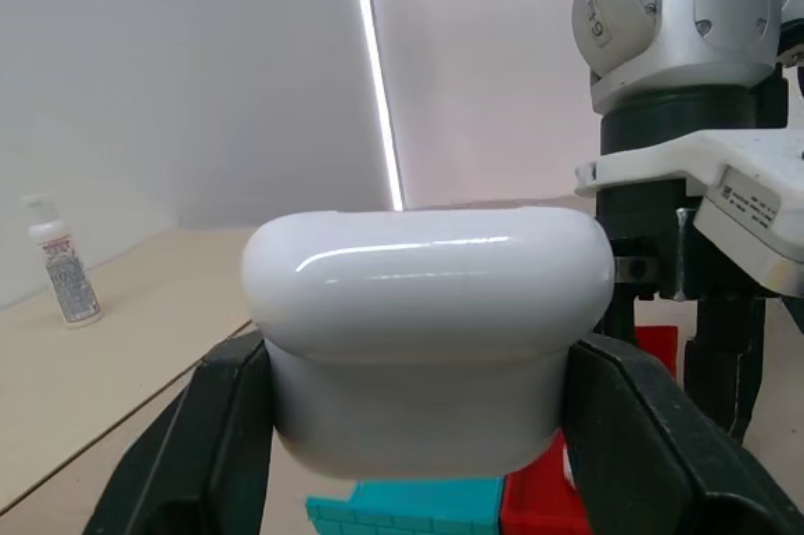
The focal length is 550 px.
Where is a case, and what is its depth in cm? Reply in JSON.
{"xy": [426, 336], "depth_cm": 7.6}
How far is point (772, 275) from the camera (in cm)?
11.8
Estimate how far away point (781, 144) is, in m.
0.132
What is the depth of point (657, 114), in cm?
17.4
